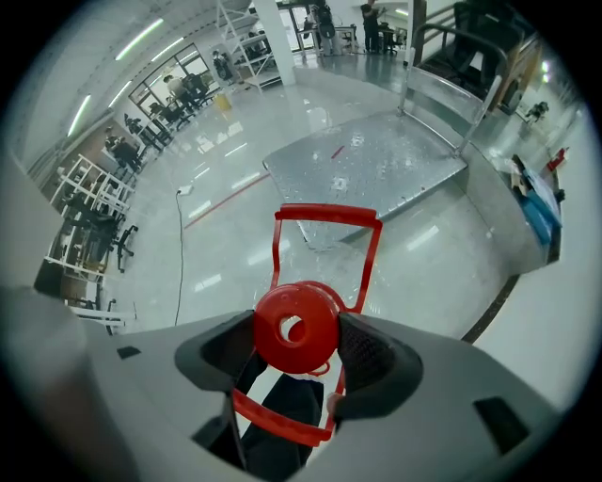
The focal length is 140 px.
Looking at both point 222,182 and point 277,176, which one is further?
point 222,182

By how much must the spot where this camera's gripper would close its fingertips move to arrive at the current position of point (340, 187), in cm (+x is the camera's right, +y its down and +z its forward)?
(17.4, -28.4, 45.0)

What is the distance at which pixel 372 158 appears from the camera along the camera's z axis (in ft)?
1.88

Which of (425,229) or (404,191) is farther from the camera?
(425,229)

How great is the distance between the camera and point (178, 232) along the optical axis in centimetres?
97.9

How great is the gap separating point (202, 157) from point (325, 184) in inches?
63.02

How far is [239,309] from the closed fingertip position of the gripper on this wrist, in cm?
73.2

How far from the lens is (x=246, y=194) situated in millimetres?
920

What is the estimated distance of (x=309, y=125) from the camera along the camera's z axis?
1.05 m

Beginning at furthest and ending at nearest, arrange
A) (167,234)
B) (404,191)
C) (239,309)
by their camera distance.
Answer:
(167,234) > (239,309) > (404,191)

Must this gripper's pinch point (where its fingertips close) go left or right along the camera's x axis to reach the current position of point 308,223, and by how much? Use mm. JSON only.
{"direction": "right", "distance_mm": 42}

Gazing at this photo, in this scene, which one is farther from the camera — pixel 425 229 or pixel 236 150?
pixel 236 150

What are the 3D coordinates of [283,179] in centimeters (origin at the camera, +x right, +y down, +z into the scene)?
(-7.6, -30.2, 63.6)

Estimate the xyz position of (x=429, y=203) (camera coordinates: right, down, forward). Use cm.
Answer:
(73.2, -22.4, 62.5)

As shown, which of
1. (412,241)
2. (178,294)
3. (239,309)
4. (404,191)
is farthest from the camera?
(178,294)

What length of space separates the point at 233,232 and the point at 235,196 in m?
0.29

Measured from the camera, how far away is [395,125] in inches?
24.49

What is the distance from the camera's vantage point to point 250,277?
733 mm

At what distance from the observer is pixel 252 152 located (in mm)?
1080

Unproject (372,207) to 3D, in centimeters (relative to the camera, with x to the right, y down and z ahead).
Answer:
(27.7, -13.7, 50.2)

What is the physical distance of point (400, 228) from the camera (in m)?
0.63

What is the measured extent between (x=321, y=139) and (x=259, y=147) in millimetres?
681

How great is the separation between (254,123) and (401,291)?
6.535ft

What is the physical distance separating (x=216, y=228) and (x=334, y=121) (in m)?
1.31

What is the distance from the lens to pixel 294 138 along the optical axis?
1019 millimetres

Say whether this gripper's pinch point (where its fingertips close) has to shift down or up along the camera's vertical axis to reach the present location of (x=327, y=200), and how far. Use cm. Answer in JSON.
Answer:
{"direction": "up", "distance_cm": 22.7}

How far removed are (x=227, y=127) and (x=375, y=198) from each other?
2.07m
